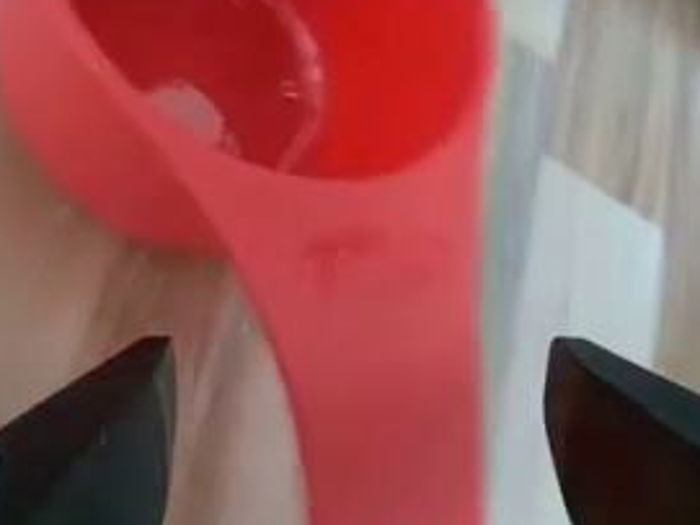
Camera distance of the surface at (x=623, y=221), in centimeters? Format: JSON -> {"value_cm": 22.0}
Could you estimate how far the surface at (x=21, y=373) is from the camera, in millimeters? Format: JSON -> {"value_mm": 127}
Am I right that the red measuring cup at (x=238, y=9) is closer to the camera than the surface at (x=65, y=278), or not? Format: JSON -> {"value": false}
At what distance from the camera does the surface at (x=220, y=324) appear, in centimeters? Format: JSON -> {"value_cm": 14.8}
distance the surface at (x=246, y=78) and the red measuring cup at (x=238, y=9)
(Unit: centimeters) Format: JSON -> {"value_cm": 1.4}
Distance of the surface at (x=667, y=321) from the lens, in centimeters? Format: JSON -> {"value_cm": 21.7}
